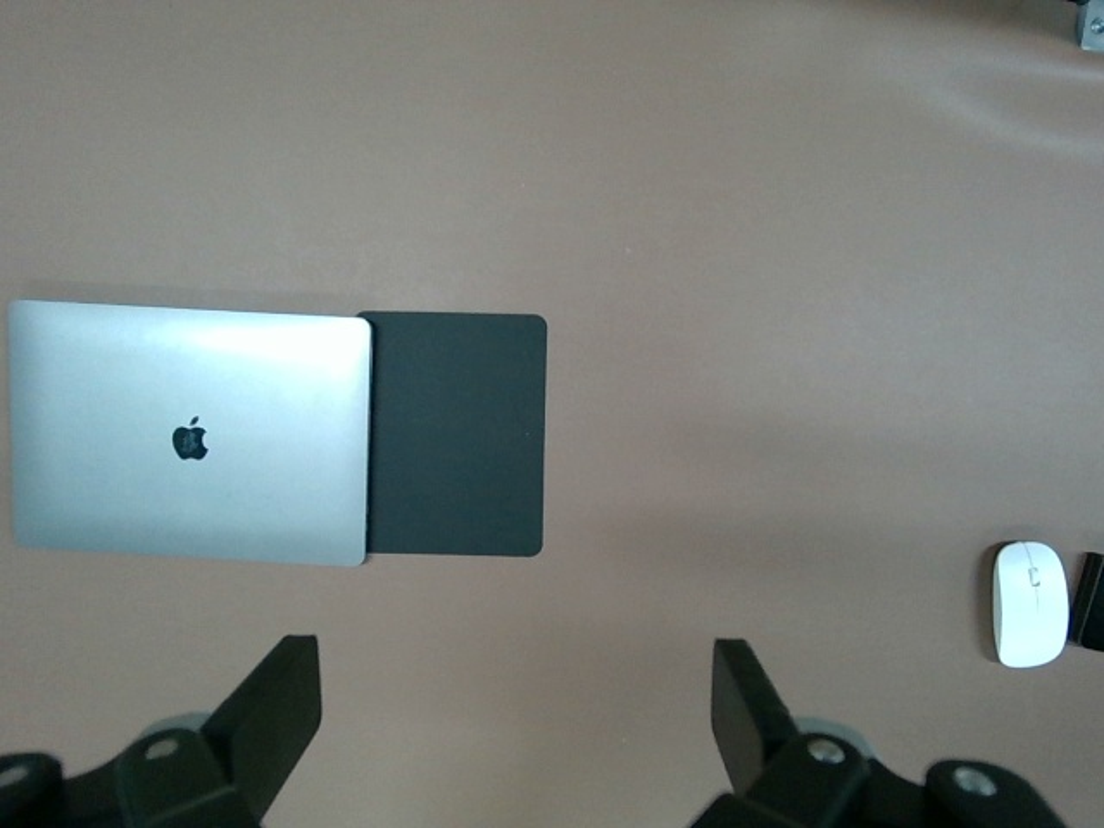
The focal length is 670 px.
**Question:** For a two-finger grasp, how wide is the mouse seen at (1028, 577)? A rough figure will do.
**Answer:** About 6 cm

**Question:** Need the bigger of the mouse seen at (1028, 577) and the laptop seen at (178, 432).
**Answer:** The laptop

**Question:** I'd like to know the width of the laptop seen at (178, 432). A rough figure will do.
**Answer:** About 21 cm

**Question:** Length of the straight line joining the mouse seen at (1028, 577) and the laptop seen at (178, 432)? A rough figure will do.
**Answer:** About 74 cm

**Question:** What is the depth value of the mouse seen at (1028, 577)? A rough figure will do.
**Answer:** About 57 cm

